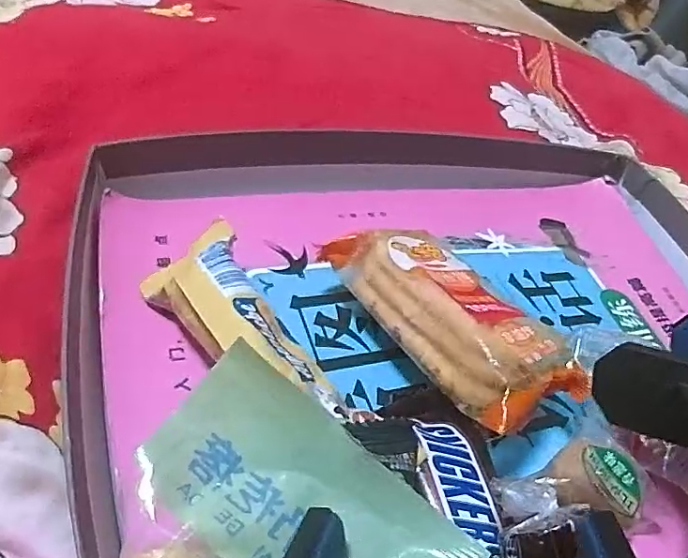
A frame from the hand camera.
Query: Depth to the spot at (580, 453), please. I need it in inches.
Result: Roughly 6.1 in from the viewpoint.
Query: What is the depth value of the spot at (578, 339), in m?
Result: It's about 0.229 m away.
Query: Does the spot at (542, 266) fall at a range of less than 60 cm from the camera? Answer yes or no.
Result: Yes
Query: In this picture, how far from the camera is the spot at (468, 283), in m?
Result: Depth: 0.206 m.
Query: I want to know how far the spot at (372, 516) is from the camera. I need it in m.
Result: Roughly 0.119 m.
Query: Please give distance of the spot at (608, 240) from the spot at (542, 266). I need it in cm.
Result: I'd say 5.8 cm.
